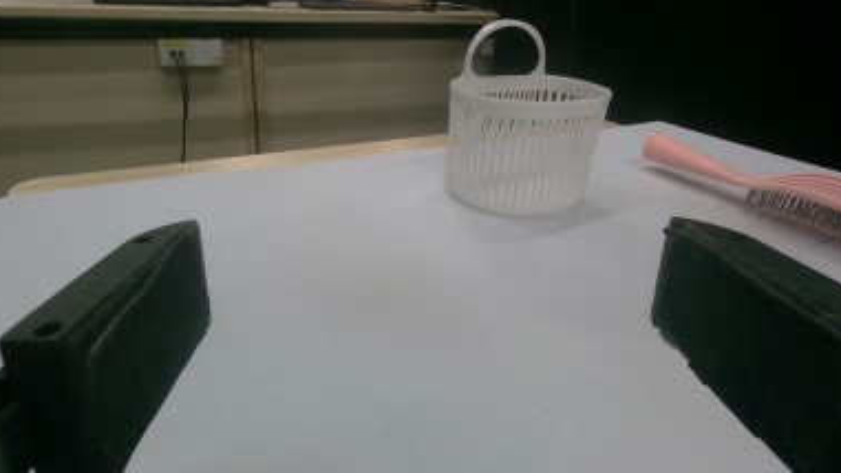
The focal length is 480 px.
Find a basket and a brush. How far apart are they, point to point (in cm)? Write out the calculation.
Basket: pixel (524, 131), depth ≈ 34.8 cm
Brush: pixel (764, 180), depth ≈ 41.2 cm
Difference in the image plane ≈ 23.1 cm
Depth difference = 41.2 - 34.8 = 6.4 cm
Total distance = √(difference in the image plane² + depth difference²) = √(23.1² + 6.4²) = 24.0 cm
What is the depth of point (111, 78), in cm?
127.9
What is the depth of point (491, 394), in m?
0.218
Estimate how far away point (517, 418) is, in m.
0.208
